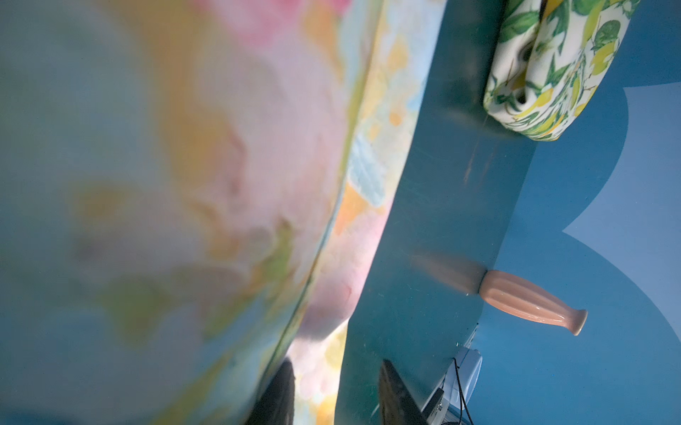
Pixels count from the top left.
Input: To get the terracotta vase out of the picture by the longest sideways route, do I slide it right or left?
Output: left
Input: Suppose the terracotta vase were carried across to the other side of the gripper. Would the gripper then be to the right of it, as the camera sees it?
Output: yes
